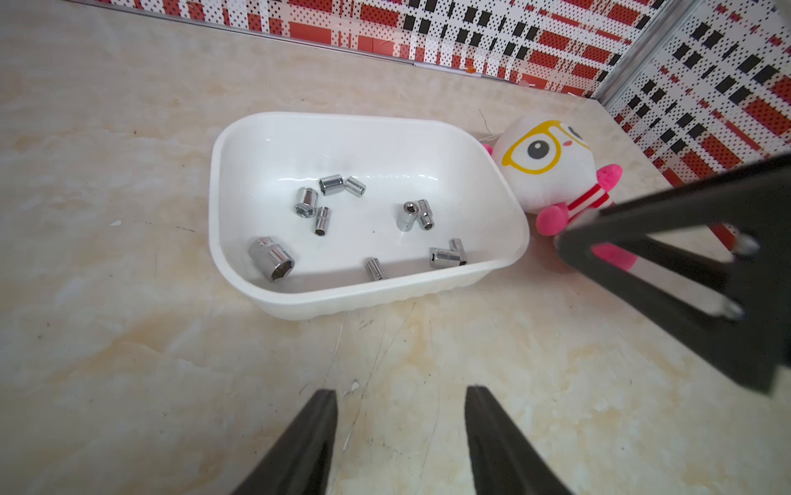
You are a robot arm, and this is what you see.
Taking image rows numbered from the top, is the row of the small chrome socket at pixel (331, 184) minus the row of the short socket at pixel (273, 262) negative or positive?
A: negative B: positive
Answer: A
Would you be wrong to say the short socket at pixel (273, 262) is in neither the centre nor the right of the picture?
A: no B: yes
Answer: A
If x were measured leftward from the right edge, which of the short socket at pixel (273, 262) and the image centre would have the higher x, the centre or the object?
A: the object B: the centre
Answer: A
Reading the photo as a north-up map, which of the short socket at pixel (273, 262) or the small chrome socket at pixel (331, 184) would you reach first when walking in from its southern edge?
A: the short socket B: the small chrome socket
Answer: A
